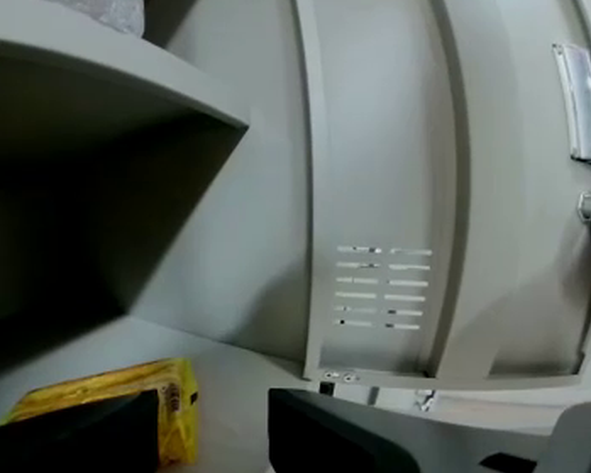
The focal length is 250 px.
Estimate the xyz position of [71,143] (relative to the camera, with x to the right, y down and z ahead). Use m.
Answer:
(-0.186, -0.092, 0.165)

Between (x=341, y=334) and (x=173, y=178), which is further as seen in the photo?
(x=173, y=178)

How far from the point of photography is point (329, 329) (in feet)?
0.634

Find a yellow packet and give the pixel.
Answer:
[180, 428]

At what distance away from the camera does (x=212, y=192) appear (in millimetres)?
211

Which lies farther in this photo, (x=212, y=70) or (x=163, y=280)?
(x=163, y=280)

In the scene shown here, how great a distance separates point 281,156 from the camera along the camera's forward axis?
0.191 m

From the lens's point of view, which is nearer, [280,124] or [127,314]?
[280,124]

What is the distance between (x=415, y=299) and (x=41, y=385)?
0.975 ft

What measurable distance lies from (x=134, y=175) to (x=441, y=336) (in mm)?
309

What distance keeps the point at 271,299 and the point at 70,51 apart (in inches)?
7.88

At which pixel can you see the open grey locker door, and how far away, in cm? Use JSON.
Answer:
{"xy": [434, 129], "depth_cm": 16.2}

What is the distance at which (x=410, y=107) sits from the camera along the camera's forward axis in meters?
0.164

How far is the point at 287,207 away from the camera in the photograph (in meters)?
0.195

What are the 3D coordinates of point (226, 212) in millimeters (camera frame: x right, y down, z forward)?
(-57, -21, 209)

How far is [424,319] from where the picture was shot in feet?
0.580

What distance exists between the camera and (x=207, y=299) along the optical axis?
0.745 ft

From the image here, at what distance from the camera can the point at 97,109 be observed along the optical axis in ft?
0.385

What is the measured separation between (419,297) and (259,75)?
7.76 inches
